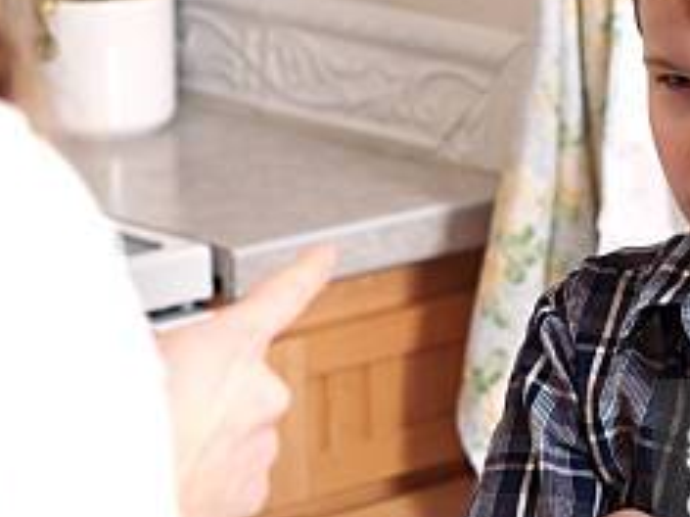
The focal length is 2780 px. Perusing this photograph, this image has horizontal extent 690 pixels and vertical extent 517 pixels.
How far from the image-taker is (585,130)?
229 centimetres

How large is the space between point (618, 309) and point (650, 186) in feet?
2.48

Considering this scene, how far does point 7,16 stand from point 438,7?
157 cm

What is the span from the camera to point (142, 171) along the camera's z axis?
261 centimetres

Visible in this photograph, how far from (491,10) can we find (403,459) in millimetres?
415

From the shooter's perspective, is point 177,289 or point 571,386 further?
point 177,289

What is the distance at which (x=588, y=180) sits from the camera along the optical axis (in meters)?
2.29

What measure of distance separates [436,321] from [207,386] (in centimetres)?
140

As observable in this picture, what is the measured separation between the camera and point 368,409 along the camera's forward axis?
243 cm

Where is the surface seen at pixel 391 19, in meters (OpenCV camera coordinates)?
(0.04, -0.23, 2.62)

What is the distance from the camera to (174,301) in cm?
229

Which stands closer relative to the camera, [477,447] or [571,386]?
[571,386]

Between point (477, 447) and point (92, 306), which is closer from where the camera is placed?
point (92, 306)

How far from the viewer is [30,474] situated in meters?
0.89

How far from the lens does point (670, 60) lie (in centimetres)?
146

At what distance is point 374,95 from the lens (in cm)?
267

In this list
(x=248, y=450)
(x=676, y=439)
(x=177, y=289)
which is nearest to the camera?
(x=248, y=450)

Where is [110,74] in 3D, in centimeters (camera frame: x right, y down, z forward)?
(-23, -18, 272)

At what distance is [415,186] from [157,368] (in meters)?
1.58

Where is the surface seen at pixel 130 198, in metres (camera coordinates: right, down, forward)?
(-0.19, -0.05, 2.51)

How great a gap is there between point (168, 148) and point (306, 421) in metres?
0.42

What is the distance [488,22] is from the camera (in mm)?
2527

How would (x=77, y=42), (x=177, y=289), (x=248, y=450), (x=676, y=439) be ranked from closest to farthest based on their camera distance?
(x=248, y=450), (x=676, y=439), (x=177, y=289), (x=77, y=42)
